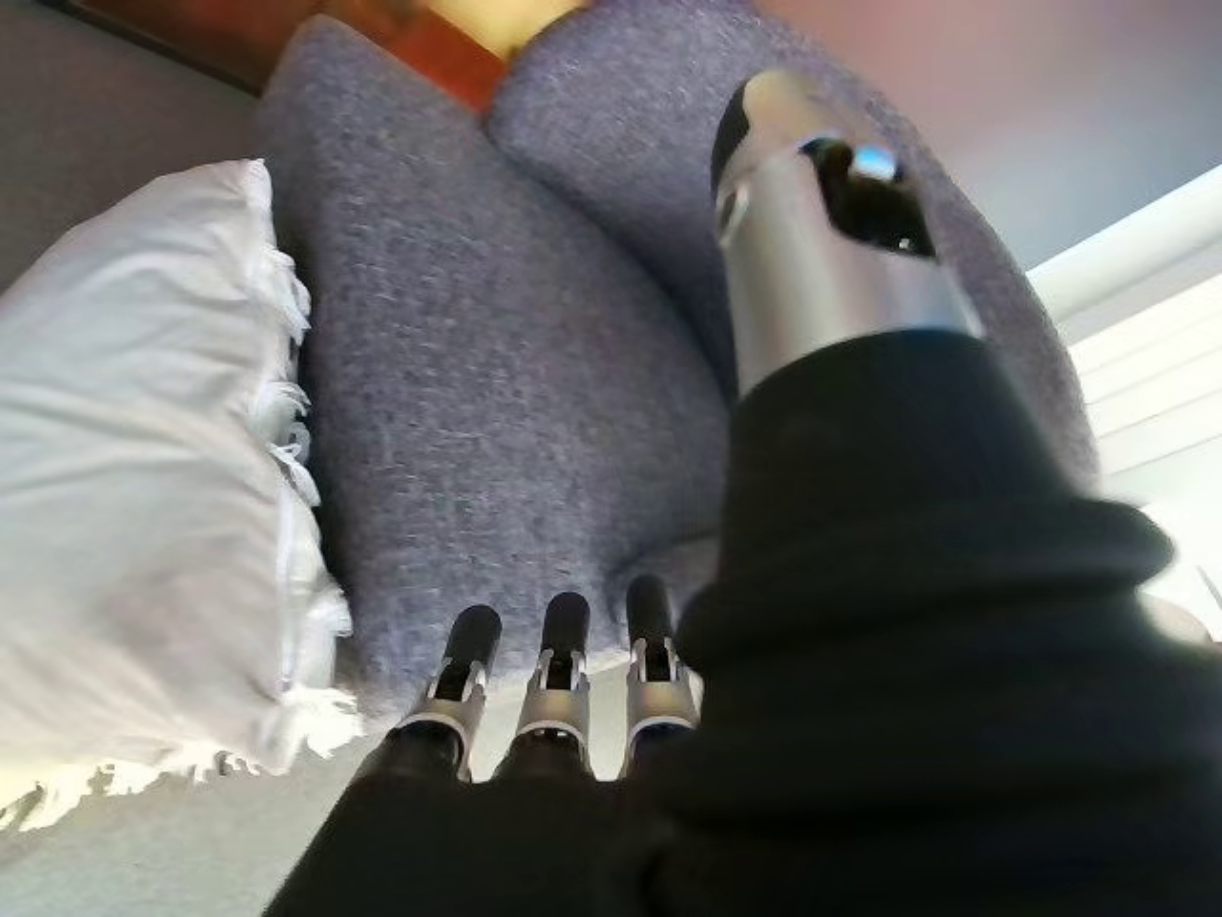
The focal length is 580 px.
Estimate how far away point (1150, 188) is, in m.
0.742
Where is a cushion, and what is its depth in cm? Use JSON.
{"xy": [144, 497], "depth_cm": 29.6}
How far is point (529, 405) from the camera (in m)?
0.450
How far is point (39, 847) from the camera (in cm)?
41.7
